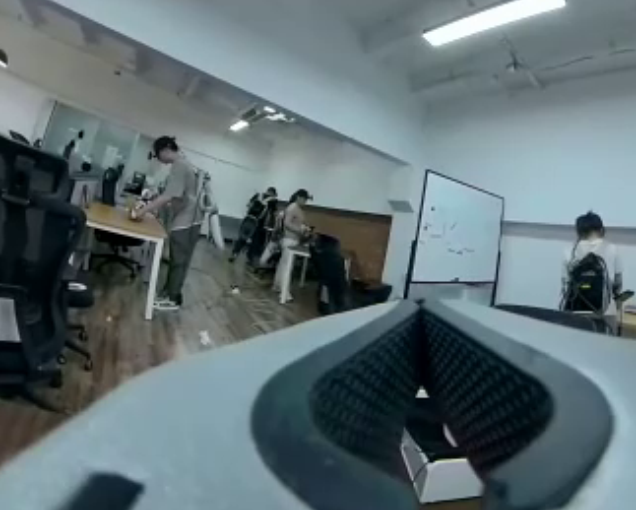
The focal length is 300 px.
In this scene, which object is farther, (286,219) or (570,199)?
(286,219)

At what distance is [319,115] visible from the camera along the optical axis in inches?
113.76

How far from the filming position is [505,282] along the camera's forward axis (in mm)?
2718

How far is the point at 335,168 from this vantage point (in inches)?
212.73

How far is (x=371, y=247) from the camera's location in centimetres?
450.3

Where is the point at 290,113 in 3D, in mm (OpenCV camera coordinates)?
(-329, -1360, 2767)

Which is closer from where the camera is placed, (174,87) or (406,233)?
(406,233)

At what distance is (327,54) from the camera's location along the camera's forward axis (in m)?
2.742

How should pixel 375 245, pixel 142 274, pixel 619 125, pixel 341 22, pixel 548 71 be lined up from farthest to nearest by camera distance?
1. pixel 375 245
2. pixel 142 274
3. pixel 341 22
4. pixel 548 71
5. pixel 619 125

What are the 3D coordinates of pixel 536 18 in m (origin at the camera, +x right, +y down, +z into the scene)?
(1.874, -2.049, 1.580)

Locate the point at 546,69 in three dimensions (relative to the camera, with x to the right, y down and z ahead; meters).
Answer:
(2.111, -1.670, 1.857)

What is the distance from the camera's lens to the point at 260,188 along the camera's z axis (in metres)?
5.837

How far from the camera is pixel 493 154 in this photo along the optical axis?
275.5cm

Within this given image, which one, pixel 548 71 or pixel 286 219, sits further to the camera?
pixel 286 219

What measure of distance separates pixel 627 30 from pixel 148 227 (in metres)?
4.704

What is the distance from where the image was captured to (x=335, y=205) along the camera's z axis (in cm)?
532.2

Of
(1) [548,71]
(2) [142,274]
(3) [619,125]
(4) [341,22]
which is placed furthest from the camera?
(2) [142,274]

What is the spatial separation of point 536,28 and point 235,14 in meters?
2.917

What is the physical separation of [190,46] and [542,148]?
11.475ft

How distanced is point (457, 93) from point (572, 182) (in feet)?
6.292

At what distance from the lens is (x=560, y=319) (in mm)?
631

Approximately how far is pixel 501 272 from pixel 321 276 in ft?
5.938

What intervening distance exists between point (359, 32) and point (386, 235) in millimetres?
2777
